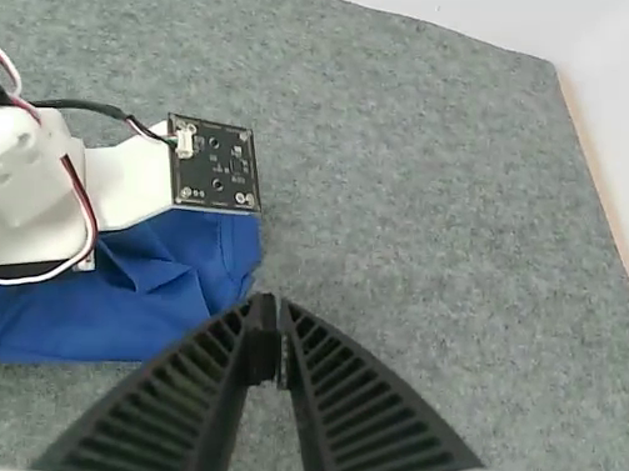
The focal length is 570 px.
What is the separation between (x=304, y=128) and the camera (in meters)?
0.47

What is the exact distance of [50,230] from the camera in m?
0.23

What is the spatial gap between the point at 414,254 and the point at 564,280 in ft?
0.49

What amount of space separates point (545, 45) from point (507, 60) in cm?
6.0

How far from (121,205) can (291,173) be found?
0.732ft

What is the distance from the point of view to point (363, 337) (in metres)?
0.40

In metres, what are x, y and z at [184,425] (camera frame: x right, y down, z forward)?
(-0.021, 0.030, 0.091)

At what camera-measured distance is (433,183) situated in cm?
50.3

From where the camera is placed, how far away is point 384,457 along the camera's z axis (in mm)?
86

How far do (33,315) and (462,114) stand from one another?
421 millimetres

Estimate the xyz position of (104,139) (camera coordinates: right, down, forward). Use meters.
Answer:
(-0.150, -0.069, 0.398)

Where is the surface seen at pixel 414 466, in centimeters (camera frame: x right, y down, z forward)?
(1.4, 3.3, 8.4)

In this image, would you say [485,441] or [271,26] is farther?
[271,26]

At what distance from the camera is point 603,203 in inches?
22.92

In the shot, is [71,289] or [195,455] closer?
[195,455]

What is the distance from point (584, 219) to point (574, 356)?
15.0cm

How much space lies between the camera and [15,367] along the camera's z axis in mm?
314

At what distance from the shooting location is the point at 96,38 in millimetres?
435

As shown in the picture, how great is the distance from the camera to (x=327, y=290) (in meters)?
0.41

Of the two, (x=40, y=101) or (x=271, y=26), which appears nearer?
(x=40, y=101)

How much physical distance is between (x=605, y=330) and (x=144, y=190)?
427mm

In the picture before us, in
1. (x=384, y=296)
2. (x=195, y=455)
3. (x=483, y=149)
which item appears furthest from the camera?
(x=483, y=149)

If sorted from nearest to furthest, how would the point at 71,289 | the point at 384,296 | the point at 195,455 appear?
1. the point at 195,455
2. the point at 71,289
3. the point at 384,296
